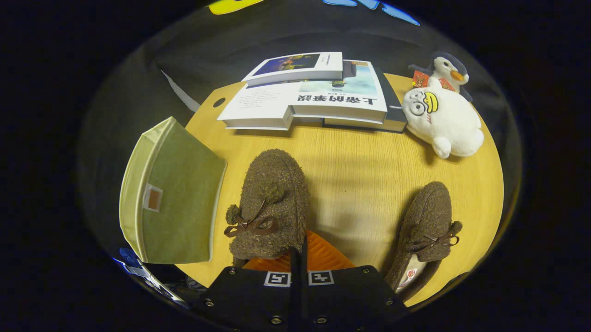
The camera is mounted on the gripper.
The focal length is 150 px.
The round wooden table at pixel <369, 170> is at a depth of 24.2cm.
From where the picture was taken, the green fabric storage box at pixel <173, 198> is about 16.9cm away.
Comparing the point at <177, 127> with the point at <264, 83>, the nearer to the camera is the point at <177, 127>.
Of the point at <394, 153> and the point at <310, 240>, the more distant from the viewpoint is the point at <394, 153>.
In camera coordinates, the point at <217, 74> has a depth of 47.8cm.
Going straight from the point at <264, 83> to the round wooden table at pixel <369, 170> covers 32.2cm.
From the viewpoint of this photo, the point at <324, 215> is 22.6cm away.
